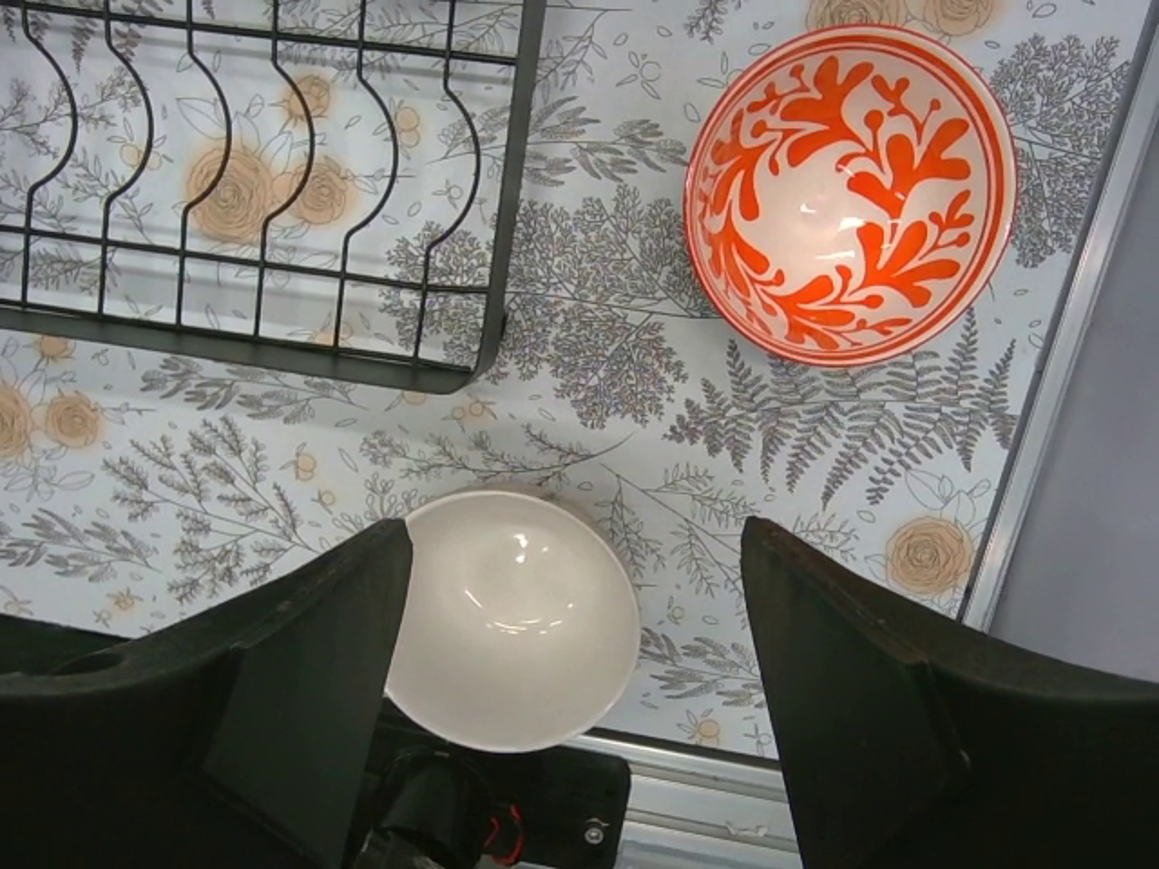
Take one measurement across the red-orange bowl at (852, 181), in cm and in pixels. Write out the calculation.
Actual size: about 11.3 cm
Opposite edges: (685, 195), (1015, 195)
Size in pixels = 1015 - 685 = 330 px
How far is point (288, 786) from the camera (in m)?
0.09
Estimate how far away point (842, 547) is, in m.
0.34
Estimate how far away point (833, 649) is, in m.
0.10
